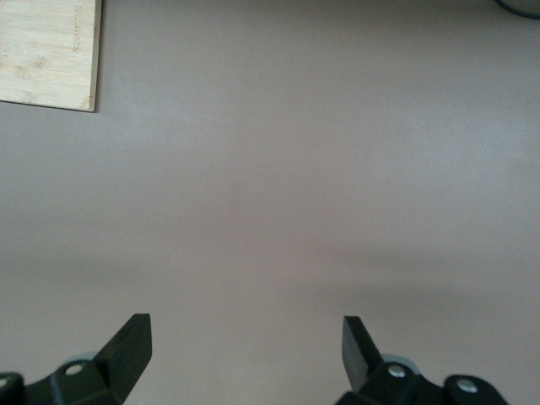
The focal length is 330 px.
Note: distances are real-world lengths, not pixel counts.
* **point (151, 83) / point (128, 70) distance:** 0.042 m.
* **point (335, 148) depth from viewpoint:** 0.538 m.
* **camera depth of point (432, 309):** 0.567 m.
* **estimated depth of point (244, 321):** 0.571 m.
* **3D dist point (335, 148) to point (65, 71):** 0.450 m.
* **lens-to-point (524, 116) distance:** 0.530 m.
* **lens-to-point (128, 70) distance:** 0.524 m.
